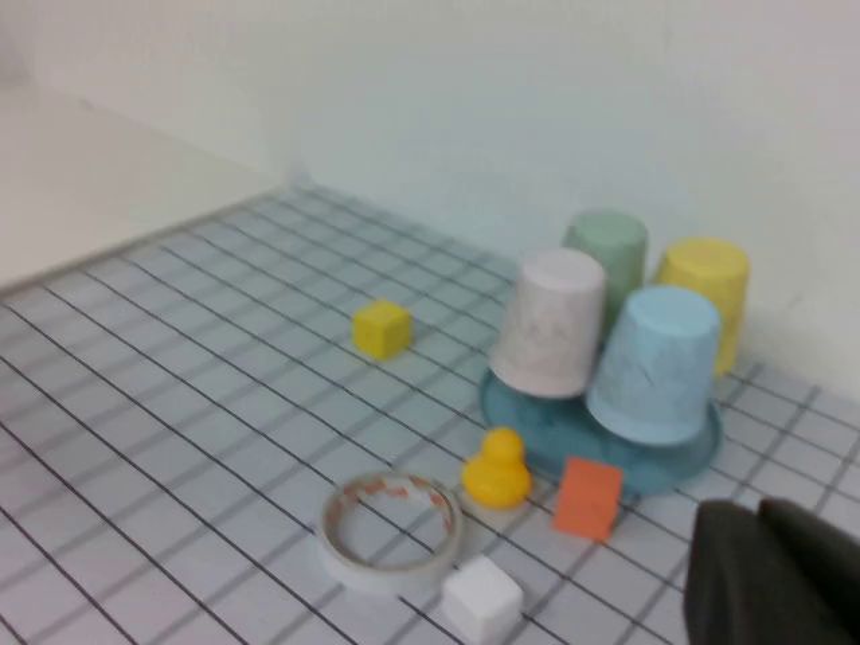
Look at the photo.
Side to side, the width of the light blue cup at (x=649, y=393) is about 6 cm.
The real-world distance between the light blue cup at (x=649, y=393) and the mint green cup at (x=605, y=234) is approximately 13 cm.
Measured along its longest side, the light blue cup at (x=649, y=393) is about 10 cm.
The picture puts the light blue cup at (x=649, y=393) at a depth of 48 cm.
